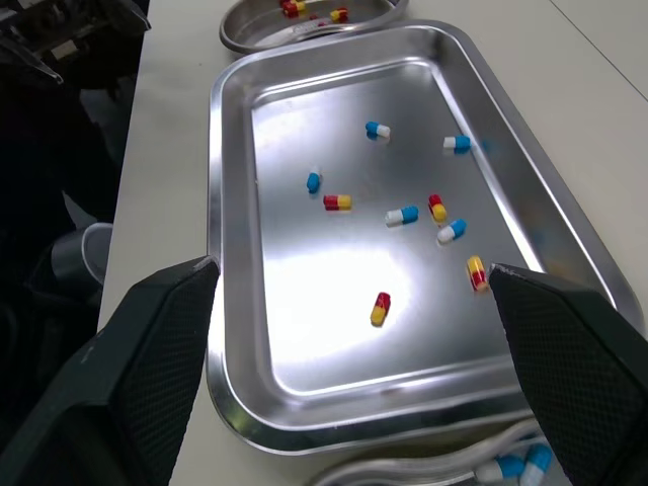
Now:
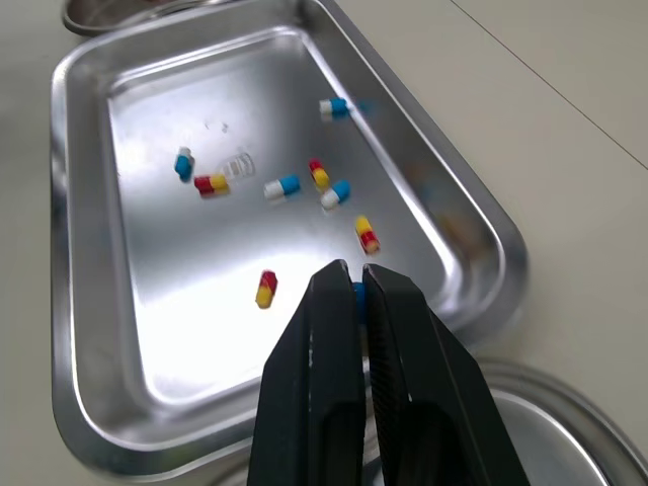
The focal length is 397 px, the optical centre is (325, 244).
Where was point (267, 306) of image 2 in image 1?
[380, 325]
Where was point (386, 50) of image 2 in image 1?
[513, 89]
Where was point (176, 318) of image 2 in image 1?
[299, 319]
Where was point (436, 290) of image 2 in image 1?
hidden
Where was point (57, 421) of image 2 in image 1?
[210, 390]
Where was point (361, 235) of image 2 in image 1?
[473, 273]
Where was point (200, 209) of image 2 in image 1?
[327, 224]
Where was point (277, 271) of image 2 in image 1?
[391, 295]
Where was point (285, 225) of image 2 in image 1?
[401, 251]
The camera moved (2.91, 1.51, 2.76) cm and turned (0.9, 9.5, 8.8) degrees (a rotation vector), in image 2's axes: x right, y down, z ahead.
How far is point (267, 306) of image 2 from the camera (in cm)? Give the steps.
Same point in image 1: (380, 325)
Lens distortion: small
Without the rotation = (380, 325) rotated by (-0.9, -9.5, -8.8) degrees = (326, 326)
Parallax in x = 326 - 267 = 59 px
Pixels from centre = 326 - 325 = 1 px
Depth = (focal length * move right - pixels from centre * move ahead) / parallax = (397 * 2.91 - 1 * 2.76) / 59 = (1155.27 - 2.76) / 59 = 1152.51 / 59 = 19.5 cm
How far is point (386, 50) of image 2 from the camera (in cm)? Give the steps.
Same point in image 1: (513, 89)
Lens distortion: small
Without the rotation = (513, 89) rotated by (-0.9, -9.5, -8.8) degrees = (414, 84)
Parallax in y = 84 - 50 = 34 px
Pixels from centre = 84 - 244 = -160 px
Depth = (focal length * move down - pixels from centre * move ahead) / parallax = (397 * 1.51 - (-160) * 2.76) / 34 = (599.47 - (-441.6)) / 34 = 1041.07 / 34 = 30.6 cm
